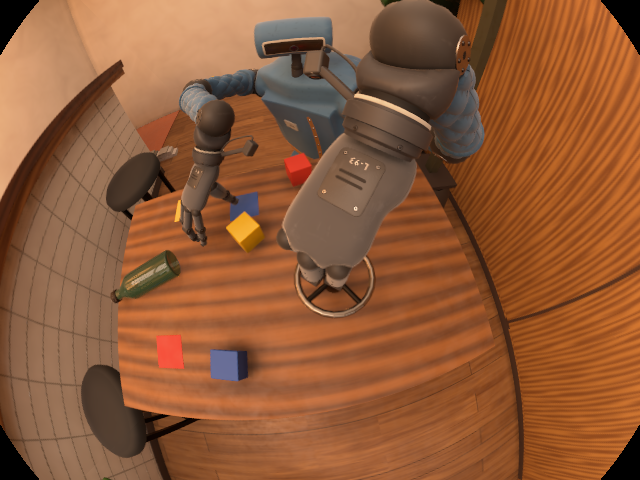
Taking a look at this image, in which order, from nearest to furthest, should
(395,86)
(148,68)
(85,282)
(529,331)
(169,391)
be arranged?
(395,86) < (169,391) < (85,282) < (529,331) < (148,68)

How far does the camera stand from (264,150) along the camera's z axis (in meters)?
1.78

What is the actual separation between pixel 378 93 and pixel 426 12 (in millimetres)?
65

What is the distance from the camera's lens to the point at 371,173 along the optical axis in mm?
135

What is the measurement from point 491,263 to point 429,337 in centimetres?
119.3

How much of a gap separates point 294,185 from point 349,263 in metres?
0.43

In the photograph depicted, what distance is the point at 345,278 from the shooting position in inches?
6.51

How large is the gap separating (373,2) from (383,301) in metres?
3.25

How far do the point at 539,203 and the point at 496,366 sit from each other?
3.366 feet

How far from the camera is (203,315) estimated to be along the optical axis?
40.4 centimetres

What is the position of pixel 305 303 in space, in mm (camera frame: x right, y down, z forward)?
(-24, 103, 351)

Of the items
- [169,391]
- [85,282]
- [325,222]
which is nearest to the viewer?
[325,222]

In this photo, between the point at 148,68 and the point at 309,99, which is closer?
the point at 309,99

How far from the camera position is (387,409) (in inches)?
35.92

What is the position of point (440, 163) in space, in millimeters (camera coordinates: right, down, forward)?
(651, -413, 1033)

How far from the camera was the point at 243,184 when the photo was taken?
1.834 ft

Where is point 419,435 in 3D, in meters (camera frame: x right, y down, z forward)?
(0.558, 1.096, 0.815)

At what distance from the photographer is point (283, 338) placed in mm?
388

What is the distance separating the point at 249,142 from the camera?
332 mm

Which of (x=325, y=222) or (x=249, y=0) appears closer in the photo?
(x=325, y=222)

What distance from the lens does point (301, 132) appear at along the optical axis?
0.79 metres

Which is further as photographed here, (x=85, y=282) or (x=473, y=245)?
(x=473, y=245)

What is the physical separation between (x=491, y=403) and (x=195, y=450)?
1.85 m
